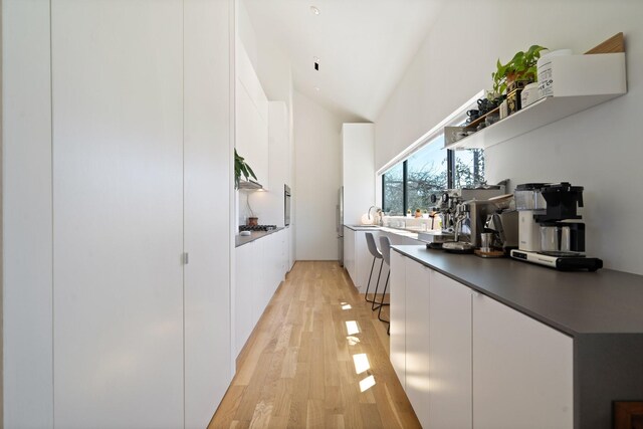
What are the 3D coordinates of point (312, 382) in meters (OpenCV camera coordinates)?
(-0.06, 1.09, 2.02)

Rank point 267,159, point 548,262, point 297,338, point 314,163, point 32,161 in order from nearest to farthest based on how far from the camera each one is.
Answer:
point 32,161 < point 548,262 < point 297,338 < point 267,159 < point 314,163

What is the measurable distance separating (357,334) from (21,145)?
2.75m

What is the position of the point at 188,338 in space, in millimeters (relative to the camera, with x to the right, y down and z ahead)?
(-582, 541, 1363)

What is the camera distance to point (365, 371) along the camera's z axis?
7.13 ft

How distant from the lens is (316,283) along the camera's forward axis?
5.08m

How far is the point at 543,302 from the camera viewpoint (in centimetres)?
77

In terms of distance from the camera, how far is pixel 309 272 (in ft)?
19.9

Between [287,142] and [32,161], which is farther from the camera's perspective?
[287,142]

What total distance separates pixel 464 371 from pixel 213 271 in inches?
50.0

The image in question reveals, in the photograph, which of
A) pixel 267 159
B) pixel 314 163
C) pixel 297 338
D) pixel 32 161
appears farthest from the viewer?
pixel 314 163

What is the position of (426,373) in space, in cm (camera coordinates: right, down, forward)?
(48, 72, 142)

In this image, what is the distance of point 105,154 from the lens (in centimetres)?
82

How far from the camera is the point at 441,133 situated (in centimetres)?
340

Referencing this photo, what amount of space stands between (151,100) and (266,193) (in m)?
4.39

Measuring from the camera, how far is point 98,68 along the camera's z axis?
2.60 feet

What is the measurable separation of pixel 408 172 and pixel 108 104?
4781mm

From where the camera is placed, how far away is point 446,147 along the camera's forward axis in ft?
6.93

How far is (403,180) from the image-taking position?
5422 mm

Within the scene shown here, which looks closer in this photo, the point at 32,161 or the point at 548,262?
the point at 32,161

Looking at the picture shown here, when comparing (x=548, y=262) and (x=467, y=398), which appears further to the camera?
(x=548, y=262)

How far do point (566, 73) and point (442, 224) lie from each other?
125 cm

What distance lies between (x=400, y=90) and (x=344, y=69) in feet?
3.75
